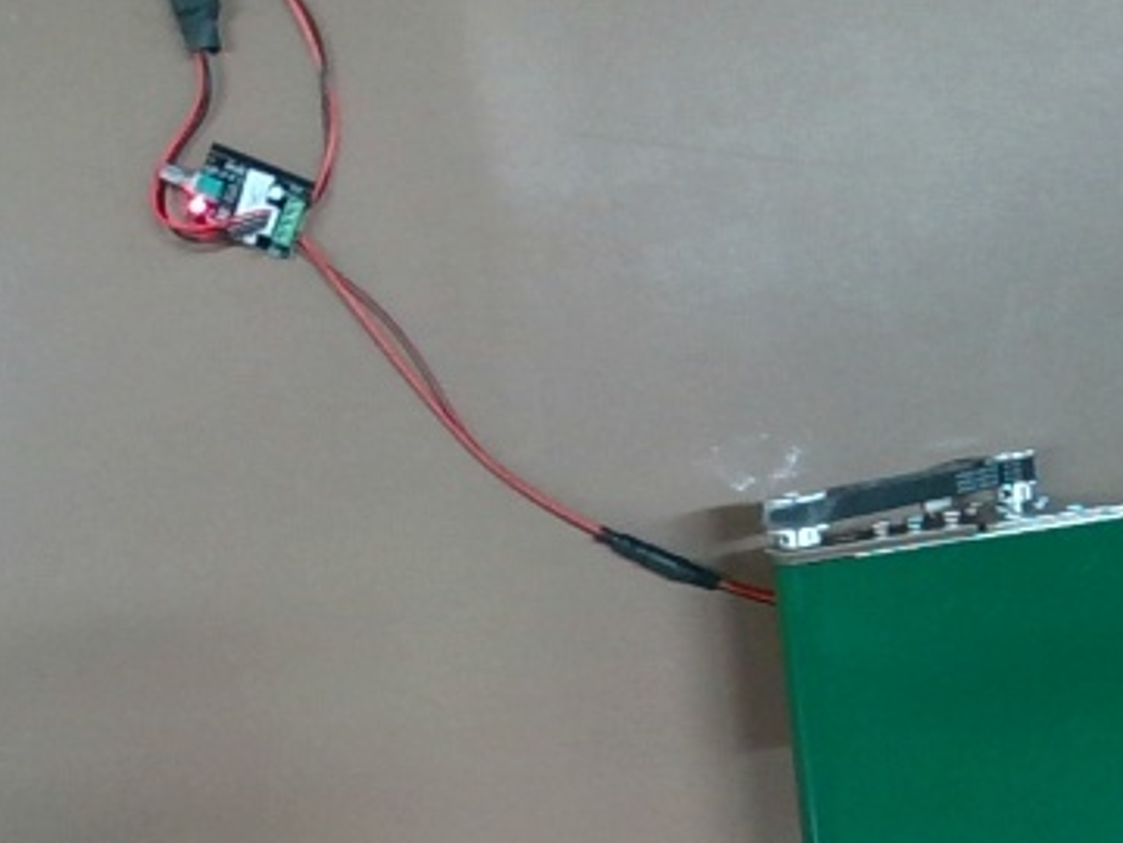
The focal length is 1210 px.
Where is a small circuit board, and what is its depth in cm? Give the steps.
Position in the image: (260, 201)
Endpoints: (188, 178), (301, 223)
Size in the image = sqrt((301 - 188)^2 + (223 - 178)^2) = 122 px
True size: about 5.3 cm
Distance = focal length * true size / size in the image = 1210 * 5.3 / 122 = 52.6 cm
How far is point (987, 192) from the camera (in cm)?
52.4
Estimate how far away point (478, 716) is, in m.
0.58
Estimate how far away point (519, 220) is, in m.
0.54
